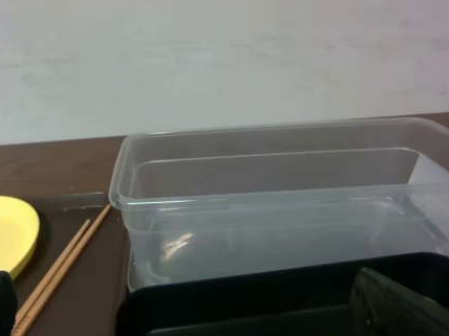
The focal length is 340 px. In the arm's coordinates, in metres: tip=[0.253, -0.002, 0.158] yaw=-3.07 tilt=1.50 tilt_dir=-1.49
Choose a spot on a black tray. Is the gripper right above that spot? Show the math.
Black tray: at (269, 318)
Where the gripper would land: below the picture
Offset right in the picture: about 0.058 m
Offset up in the picture: about 0.113 m
Picture right, in the arm's axes = (cos(yaw), sin(yaw)) = (cos(-3.07), sin(-3.07)) = (-0.997, -0.072)
Picture up, in the arm's axes = (-sin(yaw), cos(yaw)) = (0.072, -0.997)
Move = offset right * picture right + offset up * picture up = 0.058 * (-0.997, -0.072) + 0.113 * (0.072, -0.997) = (-0.050, -0.117) m
Target = tip + move = (0.253, -0.002) + (-0.050, -0.117) = (0.203, -0.119) m
Distance to move = sqrt((-0.050)^2 + (-0.117)^2) = 0.127 m
Lined up (within 0.02 m)? 0.127 >= 0.02, so no
